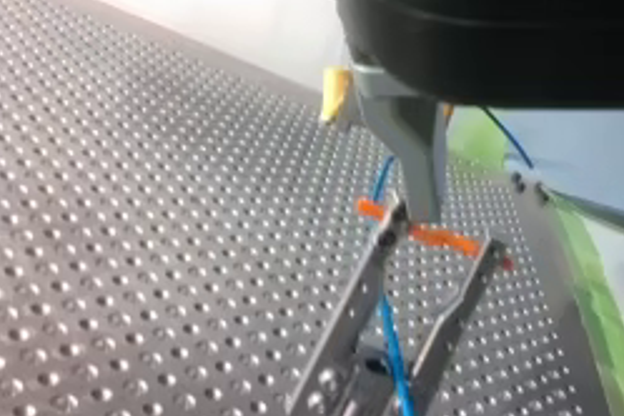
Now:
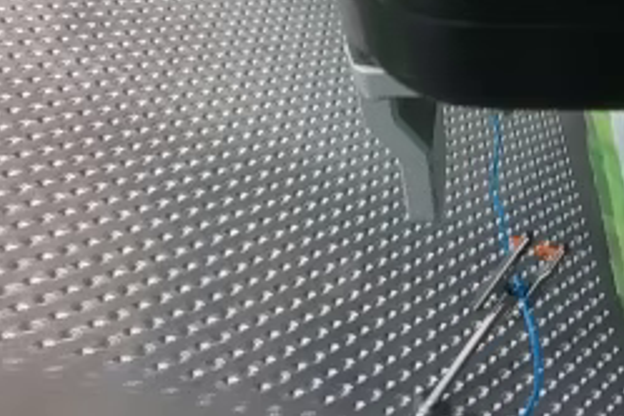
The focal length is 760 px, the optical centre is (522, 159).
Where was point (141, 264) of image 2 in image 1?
out of view
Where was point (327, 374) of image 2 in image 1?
out of view
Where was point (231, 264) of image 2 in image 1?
out of view
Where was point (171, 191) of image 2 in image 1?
out of view
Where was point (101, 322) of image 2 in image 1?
out of view
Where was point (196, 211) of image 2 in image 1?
out of view
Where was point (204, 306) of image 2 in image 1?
out of view
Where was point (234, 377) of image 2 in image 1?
out of view
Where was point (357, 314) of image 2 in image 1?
out of view
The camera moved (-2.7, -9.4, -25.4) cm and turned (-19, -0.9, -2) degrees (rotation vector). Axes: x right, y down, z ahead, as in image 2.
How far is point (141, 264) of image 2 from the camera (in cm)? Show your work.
Same point in image 1: out of view, so can't triangulate
Depth ≈ 49.1 cm
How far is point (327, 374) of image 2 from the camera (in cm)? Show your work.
Same point in image 1: out of view, so can't triangulate
Depth ≈ 49.7 cm
